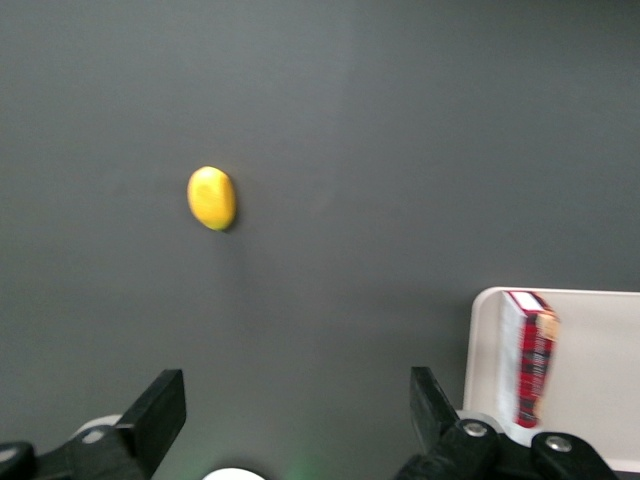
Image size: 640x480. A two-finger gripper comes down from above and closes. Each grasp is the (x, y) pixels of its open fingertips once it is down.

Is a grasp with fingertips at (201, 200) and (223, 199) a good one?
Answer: No

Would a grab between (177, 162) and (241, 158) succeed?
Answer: No

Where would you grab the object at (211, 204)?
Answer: [[186, 199], [240, 194]]

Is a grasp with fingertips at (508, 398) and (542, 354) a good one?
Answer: No

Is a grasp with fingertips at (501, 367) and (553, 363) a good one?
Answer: Yes

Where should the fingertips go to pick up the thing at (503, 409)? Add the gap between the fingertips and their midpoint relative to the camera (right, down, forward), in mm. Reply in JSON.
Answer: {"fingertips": [[496, 362], [557, 364]], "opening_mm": 79, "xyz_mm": [274, 159, 518]}

